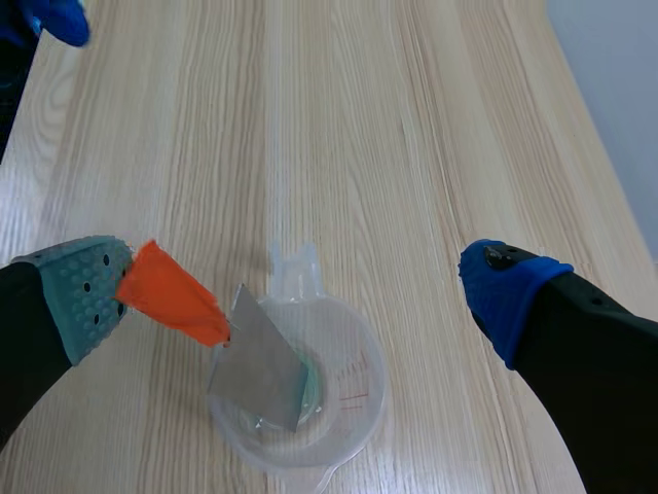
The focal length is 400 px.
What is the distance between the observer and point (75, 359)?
0.090 metres

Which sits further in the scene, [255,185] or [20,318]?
[255,185]

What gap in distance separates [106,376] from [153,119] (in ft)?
0.721

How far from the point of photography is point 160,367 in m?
0.275

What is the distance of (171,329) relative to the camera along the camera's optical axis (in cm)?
28.7

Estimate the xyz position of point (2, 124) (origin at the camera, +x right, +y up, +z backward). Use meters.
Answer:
(-0.279, 0.102, -0.333)

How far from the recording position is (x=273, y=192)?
0.352m

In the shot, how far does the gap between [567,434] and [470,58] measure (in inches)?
19.84

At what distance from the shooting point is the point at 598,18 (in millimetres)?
579

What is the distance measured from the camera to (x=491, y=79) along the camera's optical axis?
1.582 ft

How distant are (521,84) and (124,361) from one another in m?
0.514

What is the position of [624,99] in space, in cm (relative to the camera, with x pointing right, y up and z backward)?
(46.6, 23.5, -63.9)

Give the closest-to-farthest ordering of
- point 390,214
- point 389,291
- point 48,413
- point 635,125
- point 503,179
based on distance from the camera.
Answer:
point 48,413
point 389,291
point 390,214
point 503,179
point 635,125

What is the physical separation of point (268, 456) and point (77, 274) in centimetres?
22.2

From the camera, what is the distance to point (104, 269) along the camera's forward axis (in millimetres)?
95

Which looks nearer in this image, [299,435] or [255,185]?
[299,435]

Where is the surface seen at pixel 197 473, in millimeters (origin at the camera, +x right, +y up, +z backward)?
(-87, -145, -253)

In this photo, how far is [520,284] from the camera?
8.8 cm

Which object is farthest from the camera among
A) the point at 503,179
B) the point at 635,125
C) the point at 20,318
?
the point at 635,125

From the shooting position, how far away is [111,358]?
27.1 centimetres

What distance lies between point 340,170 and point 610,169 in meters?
0.325

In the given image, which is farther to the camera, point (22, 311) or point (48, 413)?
point (48, 413)

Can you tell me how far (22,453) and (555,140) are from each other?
553 millimetres
